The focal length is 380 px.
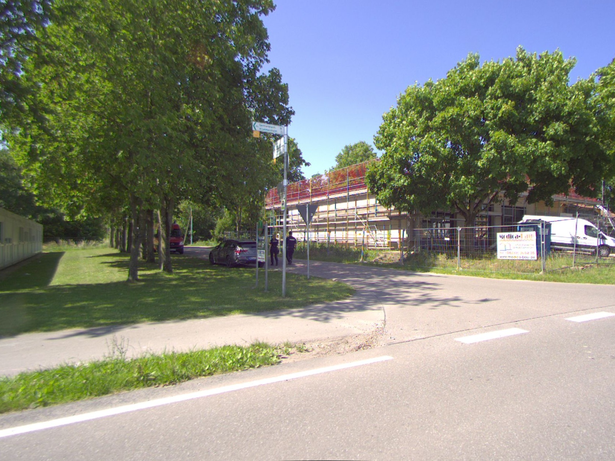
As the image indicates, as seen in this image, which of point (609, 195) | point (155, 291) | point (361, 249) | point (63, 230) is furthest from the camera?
point (63, 230)

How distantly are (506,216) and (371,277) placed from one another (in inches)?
1066

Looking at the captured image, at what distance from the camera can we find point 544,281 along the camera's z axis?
38.4 feet

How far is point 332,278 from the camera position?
13.1 metres

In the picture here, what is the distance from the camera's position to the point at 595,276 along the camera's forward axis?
12379 millimetres

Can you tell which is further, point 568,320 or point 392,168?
point 392,168

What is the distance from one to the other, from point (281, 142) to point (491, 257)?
41.4ft

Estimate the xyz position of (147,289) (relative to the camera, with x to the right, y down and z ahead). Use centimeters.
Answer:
(-466, 165, 1131)

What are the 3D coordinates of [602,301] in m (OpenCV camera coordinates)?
(6.75, 1.56, 8.32)

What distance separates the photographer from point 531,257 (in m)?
15.9

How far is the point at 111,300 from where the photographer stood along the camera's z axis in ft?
29.3

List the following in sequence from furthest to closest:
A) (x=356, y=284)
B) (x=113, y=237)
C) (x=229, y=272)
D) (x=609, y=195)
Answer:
(x=609, y=195)
(x=113, y=237)
(x=229, y=272)
(x=356, y=284)

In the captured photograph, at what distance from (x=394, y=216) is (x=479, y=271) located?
9953 millimetres

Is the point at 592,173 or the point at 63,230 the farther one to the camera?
the point at 63,230

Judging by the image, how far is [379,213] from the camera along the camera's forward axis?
1110 inches

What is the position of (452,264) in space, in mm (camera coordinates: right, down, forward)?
(6477, 1477, 16553)

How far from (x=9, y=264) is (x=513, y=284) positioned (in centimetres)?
2519

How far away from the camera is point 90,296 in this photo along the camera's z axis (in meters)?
10.00

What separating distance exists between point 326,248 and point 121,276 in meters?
13.6

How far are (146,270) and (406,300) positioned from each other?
12451 mm

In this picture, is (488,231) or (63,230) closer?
(488,231)

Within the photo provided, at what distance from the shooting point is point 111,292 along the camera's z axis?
10679 mm

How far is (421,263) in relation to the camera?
18422 mm
